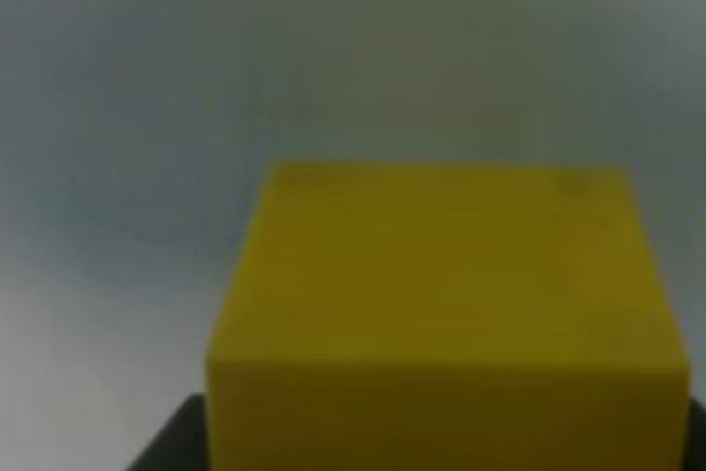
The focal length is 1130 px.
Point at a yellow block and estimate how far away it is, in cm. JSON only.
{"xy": [451, 371], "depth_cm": 9.7}
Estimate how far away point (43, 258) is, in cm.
16.7
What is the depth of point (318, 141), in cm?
15.6
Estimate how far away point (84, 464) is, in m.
0.185
